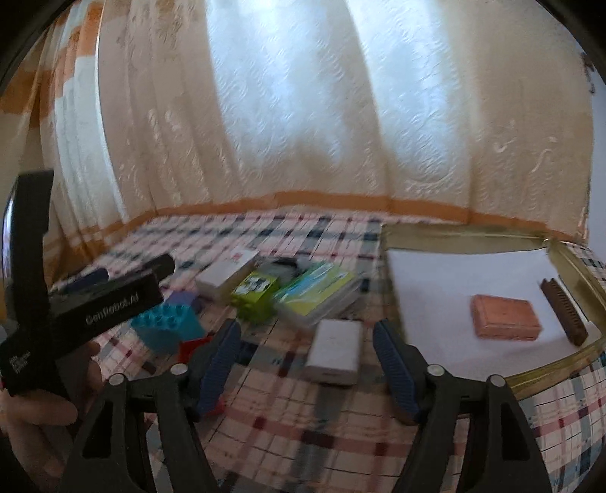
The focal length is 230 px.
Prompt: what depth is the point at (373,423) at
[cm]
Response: ~12.2 centimeters.

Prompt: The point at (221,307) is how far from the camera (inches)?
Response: ~9.3 inches.

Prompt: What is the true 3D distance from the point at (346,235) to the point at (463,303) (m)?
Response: ~0.196 meters.

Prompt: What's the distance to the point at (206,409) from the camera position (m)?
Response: ~0.066 meters.

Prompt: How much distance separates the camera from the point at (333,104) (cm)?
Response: ~29.3 centimeters.

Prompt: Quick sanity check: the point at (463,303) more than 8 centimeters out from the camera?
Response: Yes.

